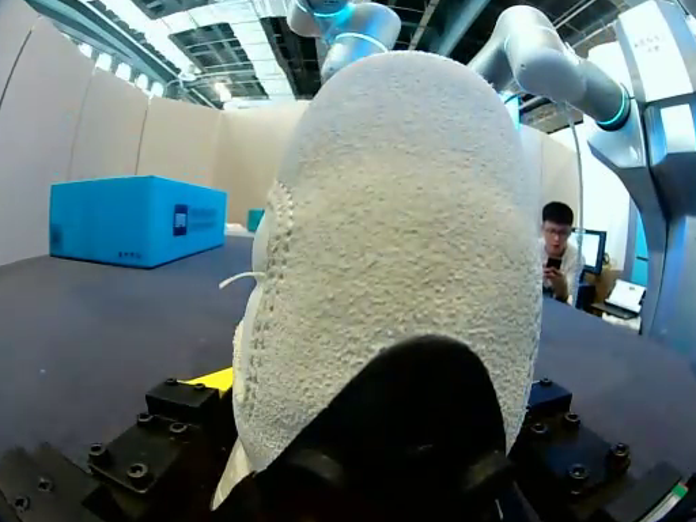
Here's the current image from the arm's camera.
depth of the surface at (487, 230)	0.053 meters
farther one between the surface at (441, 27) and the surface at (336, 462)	The surface at (441, 27)
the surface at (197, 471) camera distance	0.049 meters
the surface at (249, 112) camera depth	2.433 meters
